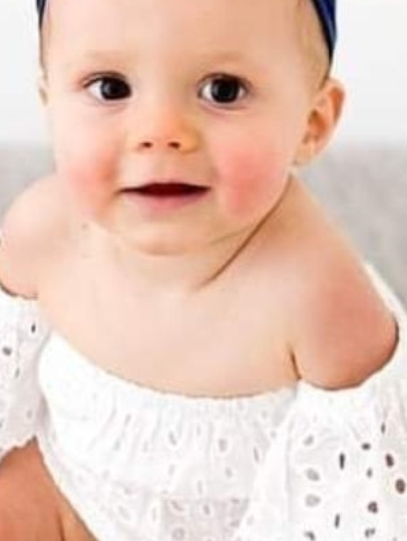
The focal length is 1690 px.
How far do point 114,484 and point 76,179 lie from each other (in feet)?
0.66

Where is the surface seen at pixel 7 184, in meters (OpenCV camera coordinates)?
(-0.17, -0.08, 1.48)

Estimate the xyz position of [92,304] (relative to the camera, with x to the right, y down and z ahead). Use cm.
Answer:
(-6, 2, 91)

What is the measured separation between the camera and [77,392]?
3.04ft

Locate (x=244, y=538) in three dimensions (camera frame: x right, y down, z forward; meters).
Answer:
(0.02, 0.14, 0.89)

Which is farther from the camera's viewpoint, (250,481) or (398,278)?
(398,278)

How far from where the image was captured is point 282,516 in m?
0.88

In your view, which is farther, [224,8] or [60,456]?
[60,456]

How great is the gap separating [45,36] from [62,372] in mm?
206

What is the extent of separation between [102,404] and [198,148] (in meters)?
0.19

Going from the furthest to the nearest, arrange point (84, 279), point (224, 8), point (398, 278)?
point (398, 278) → point (84, 279) → point (224, 8)

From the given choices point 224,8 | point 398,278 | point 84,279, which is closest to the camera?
point 224,8

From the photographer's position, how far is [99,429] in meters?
0.92

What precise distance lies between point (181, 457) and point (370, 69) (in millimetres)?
739

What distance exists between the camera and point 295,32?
81 cm

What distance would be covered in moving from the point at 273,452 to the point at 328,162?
2.28ft

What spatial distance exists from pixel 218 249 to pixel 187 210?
2.6 inches

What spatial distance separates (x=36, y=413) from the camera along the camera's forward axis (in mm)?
986

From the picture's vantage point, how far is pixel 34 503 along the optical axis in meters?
0.98

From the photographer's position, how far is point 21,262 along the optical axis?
0.95 meters

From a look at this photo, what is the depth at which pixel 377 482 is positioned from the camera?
2.87 feet

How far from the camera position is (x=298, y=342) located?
0.88 meters
